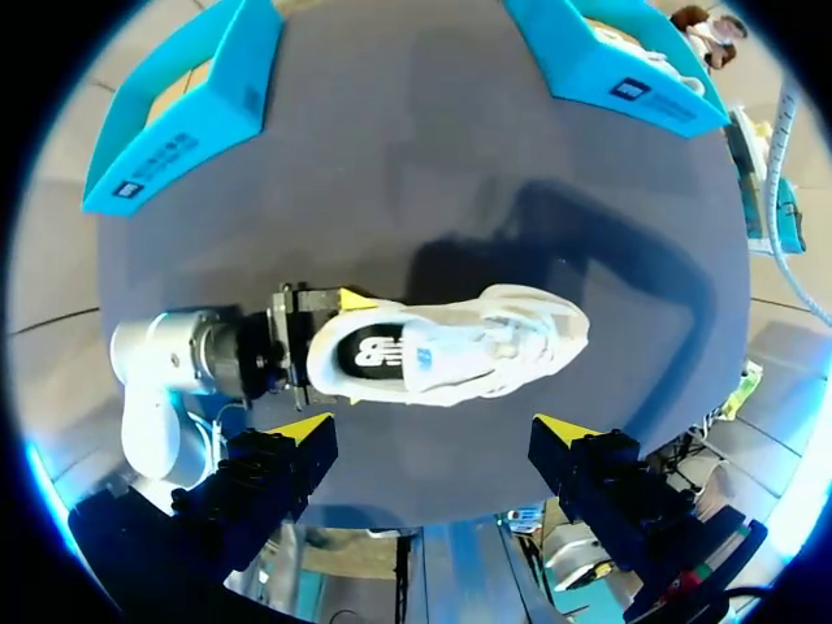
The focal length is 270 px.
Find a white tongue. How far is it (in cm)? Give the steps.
Pixel: (440, 356)
Edge pixels: (404, 359), (487, 346)
Apparent size = √((487 - 404)² + (359 - 346)²) = 84 px
Actual size ≈ 7.2 cm
Distance from the camera = focal length × actual size / apparent size = 270 × 7.2 / 84 = 23.1 cm
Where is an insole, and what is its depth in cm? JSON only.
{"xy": [371, 350], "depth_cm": 27.1}
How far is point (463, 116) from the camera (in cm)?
27.0
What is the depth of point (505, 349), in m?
0.233
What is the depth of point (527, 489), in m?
0.367
